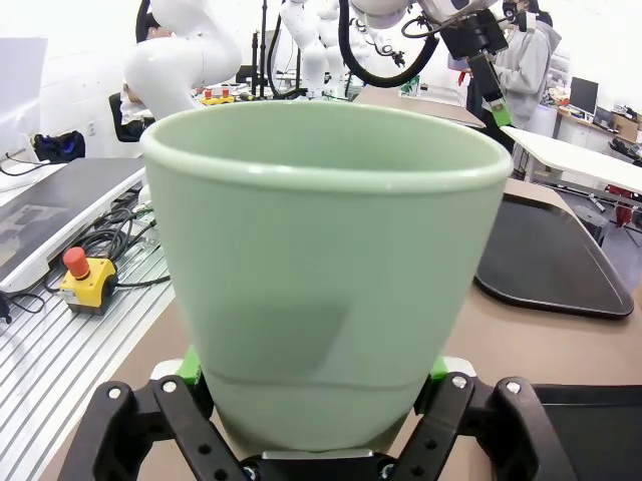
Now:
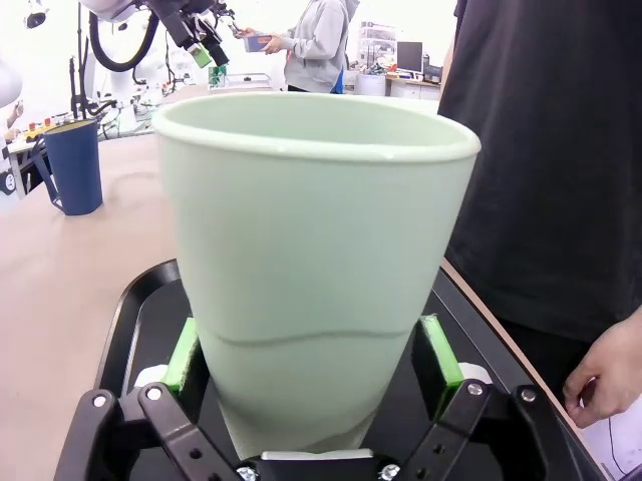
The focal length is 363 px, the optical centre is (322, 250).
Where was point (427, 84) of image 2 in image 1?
[596, 127]
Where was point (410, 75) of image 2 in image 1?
[581, 114]
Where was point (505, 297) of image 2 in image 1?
out of view
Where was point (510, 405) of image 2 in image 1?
on the gripper
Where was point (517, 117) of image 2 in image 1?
out of view
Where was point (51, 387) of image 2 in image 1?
out of view
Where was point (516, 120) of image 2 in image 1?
out of view
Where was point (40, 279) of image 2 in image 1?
hidden
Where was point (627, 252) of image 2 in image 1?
out of view
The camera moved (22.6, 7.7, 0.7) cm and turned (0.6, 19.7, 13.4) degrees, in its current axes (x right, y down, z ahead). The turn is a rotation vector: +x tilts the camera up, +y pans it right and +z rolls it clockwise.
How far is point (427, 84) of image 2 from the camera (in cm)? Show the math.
Same point in image 1: (596, 127)
Lens distortion: too large to triangulate
Depth by eye ≈ 349.8 cm
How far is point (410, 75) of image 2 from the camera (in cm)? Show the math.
Same point in image 1: (581, 114)
Lens distortion: too large to triangulate
Depth by eye ≈ 368.1 cm
